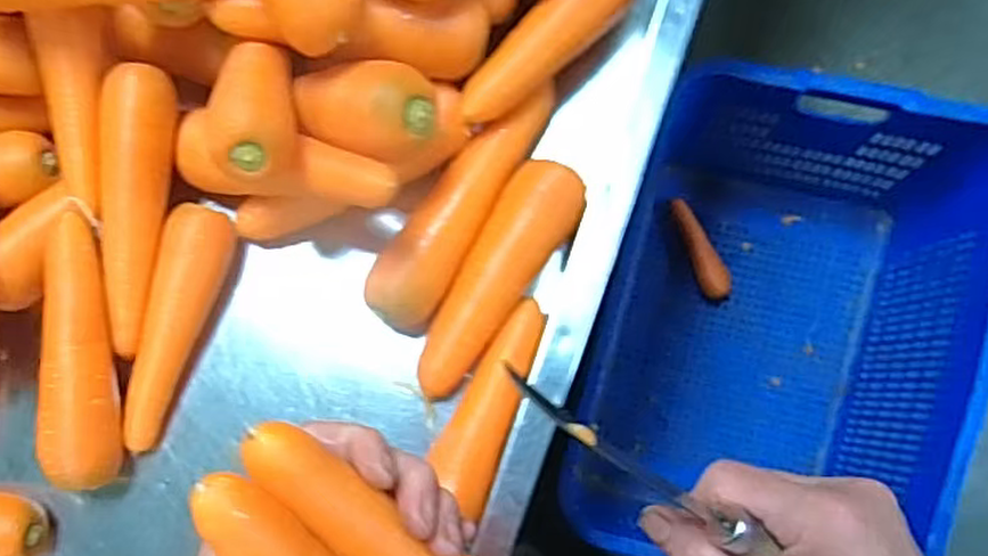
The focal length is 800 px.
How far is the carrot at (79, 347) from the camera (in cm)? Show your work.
Edges: (65, 207), (85, 493)
Physical span ≈ 18.5 cm
Span in the image = √((85 − 65)² + (493 − 207)²) = 287 px
Depth = focal length × physical span / span in the image = 800 × 18.5 / 287 = 51.6 cm
